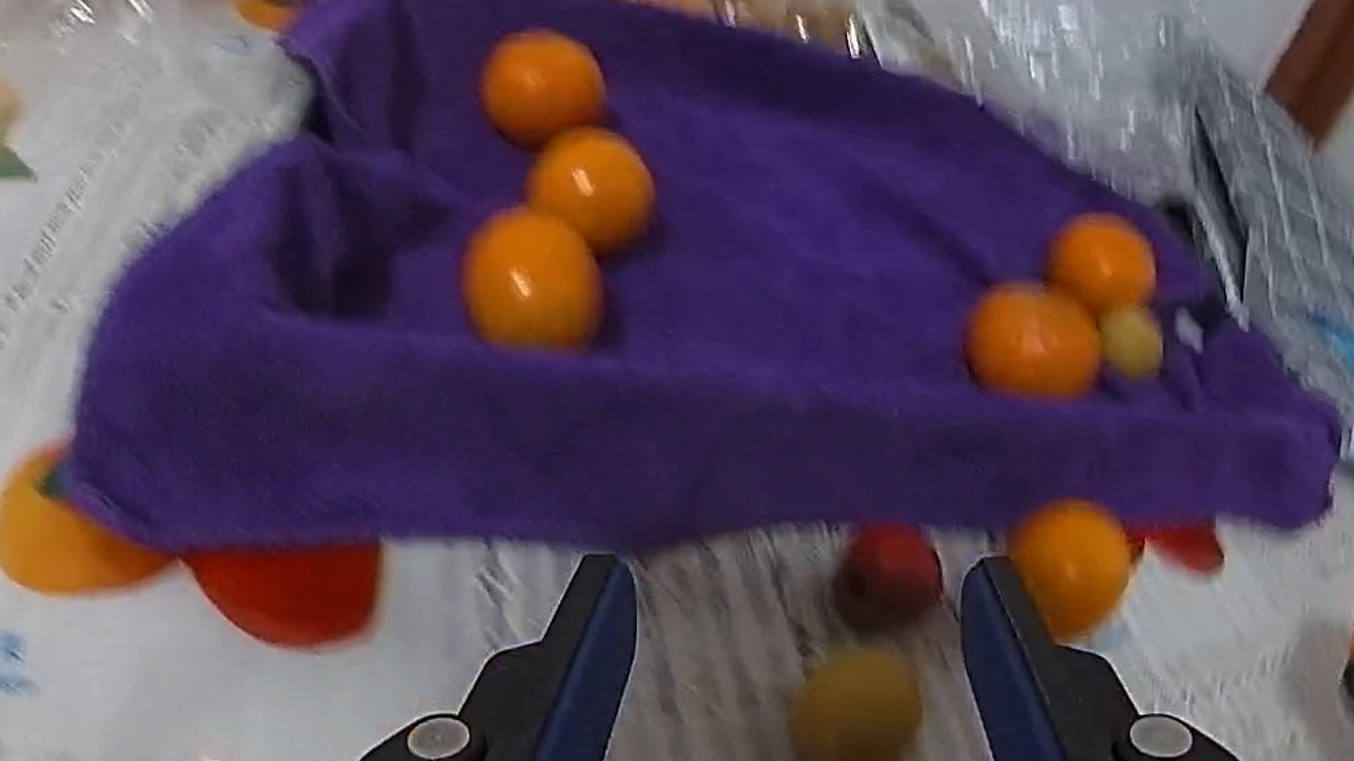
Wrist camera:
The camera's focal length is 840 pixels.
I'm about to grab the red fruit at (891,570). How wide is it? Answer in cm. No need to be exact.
2 cm
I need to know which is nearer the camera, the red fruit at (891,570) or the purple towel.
the purple towel
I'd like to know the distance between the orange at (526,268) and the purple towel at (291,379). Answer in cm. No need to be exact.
6 cm
